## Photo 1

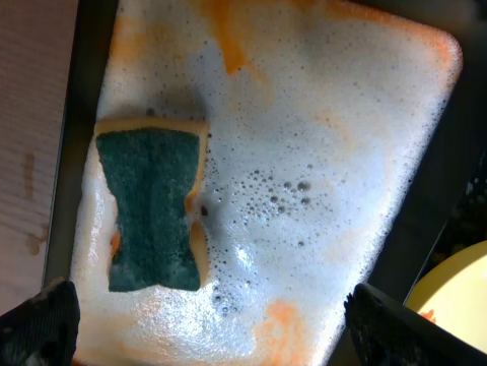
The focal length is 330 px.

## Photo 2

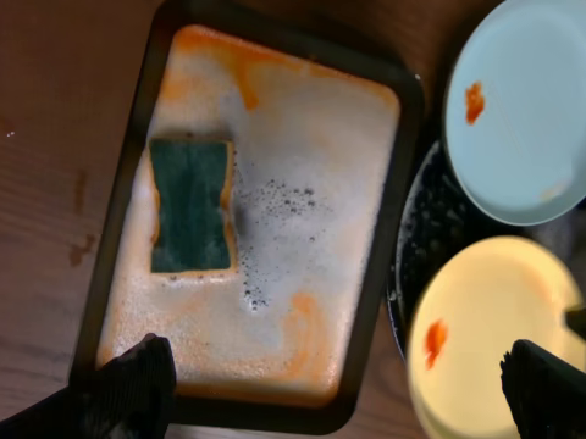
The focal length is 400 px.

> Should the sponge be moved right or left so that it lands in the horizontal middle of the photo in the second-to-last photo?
right
